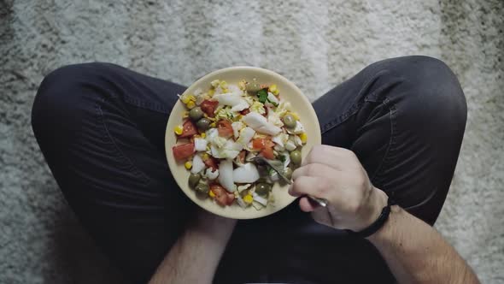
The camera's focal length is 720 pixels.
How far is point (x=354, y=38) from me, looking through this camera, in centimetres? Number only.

122.8

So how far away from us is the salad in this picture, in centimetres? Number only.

91.8

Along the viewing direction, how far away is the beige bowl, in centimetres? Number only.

94.1

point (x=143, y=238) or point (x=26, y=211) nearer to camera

point (x=143, y=238)

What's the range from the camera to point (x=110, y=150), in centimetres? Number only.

96.5

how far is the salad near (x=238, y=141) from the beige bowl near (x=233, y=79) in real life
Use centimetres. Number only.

8.5

